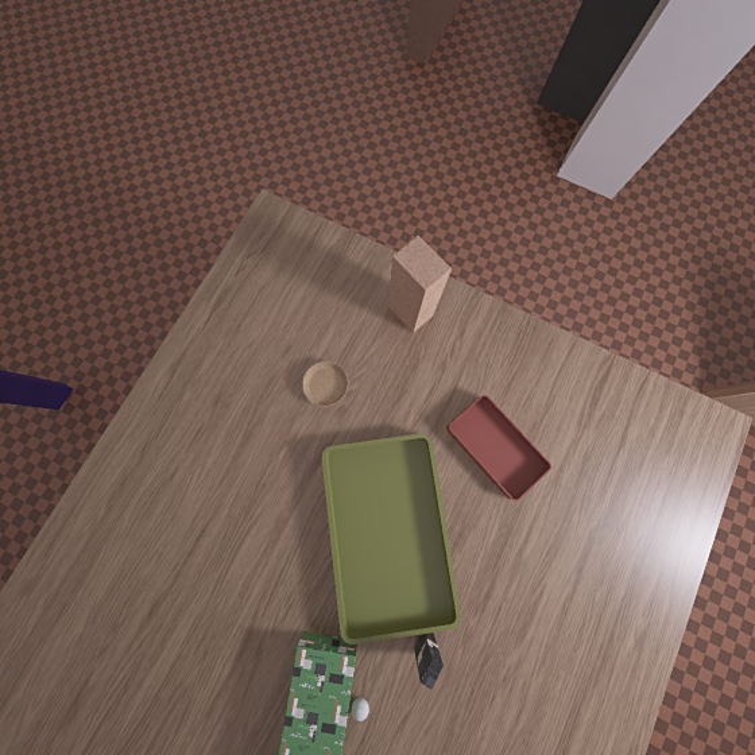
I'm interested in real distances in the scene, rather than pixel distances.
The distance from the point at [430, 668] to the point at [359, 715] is 17.0 cm.
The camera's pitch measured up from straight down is 11°.
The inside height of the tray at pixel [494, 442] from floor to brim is 2.8 cm.
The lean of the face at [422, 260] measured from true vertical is 90°.
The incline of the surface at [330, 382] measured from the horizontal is 0°.
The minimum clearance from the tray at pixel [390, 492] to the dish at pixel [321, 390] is 7.7 cm.
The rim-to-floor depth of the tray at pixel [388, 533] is 2.9 cm.
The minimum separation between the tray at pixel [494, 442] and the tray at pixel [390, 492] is 4.0 cm.
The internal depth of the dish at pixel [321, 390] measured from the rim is 1.4 cm.
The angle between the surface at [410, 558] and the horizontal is 0°.
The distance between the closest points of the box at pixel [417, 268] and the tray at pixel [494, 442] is 18.4 cm.
